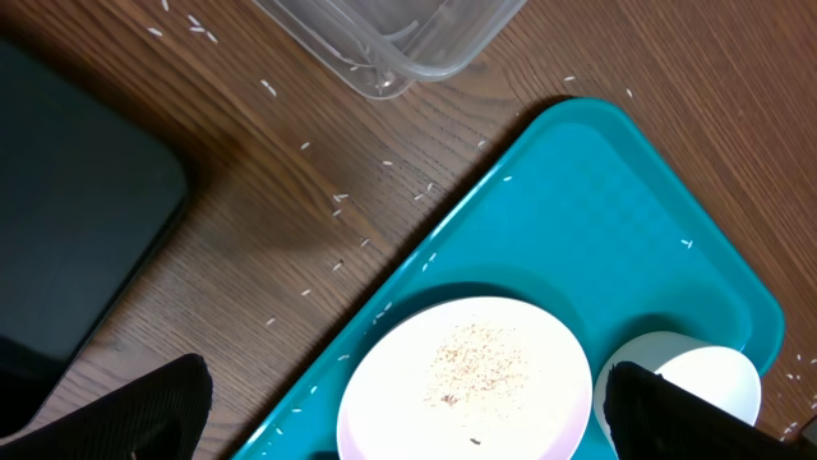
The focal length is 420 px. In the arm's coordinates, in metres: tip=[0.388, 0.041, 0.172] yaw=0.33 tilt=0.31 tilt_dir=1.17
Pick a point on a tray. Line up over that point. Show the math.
Tray: at (580, 234)
Going straight down, the gripper lands at: (349, 223)
Gap right in the image: about 0.163 m
Gap up in the image: about -0.012 m
Image right, in the arm's axes = (cos(yaw), sin(yaw)) = (cos(0.33), sin(0.33)) = (0.946, 0.324)
Image up, in the arm's axes = (-sin(yaw), cos(yaw)) = (-0.324, 0.946)
Move = gap right * image right + gap up * image up = 0.163 * (0.946, 0.324) + (-0.012) * (-0.324, 0.946) = (0.158, 0.041) m
Target = tip + move = (0.388, 0.041) + (0.158, 0.041) = (0.546, 0.082) m
Length of the move = sqrt(0.158^2 + 0.041^2) = 0.163 m
Already lined up (within 0.02 m)? 0.163 >= 0.02, so no
